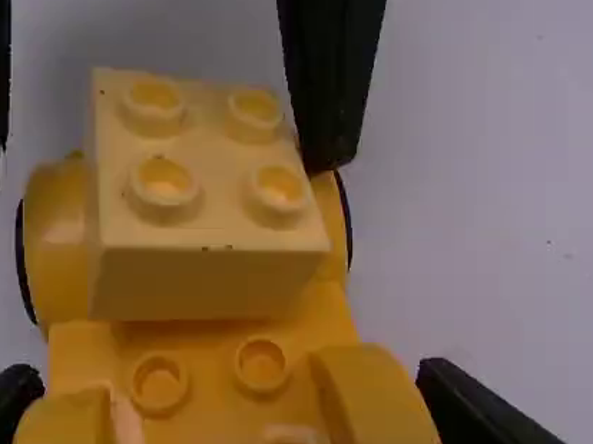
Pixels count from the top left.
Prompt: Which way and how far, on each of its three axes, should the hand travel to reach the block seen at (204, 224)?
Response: Left 4 mm, up 34 mm and back 2 mm.

